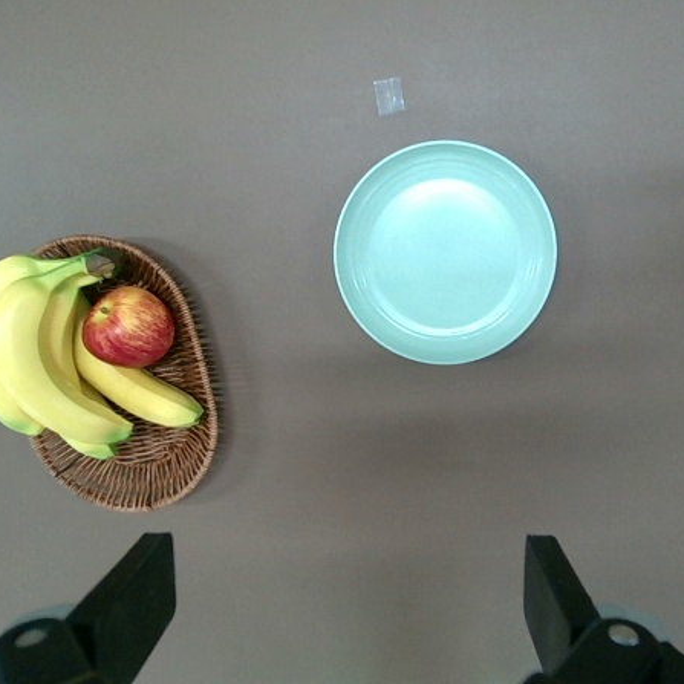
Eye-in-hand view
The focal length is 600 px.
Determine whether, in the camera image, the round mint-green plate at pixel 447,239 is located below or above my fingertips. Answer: Above.
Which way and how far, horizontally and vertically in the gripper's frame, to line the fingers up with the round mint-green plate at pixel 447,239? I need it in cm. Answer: Right by 6.3 centimetres, up by 10.5 centimetres.
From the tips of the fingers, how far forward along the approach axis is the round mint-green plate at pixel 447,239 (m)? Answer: 0.387 metres.
